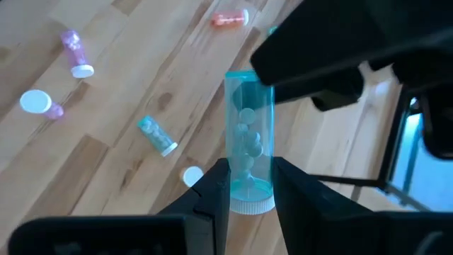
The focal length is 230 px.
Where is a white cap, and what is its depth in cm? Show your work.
Location: (35, 101)
Opposite edges: (35, 90), (35, 112)
Apparent size = 112 - 90 = 22 px
Physical size ~ 2.6 cm
Depth = focal length * physical size / apparent size = 230 * 2.6 / 22 = 27.2 cm
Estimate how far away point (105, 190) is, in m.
0.320
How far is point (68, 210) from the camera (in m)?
0.301
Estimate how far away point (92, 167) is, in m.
0.319
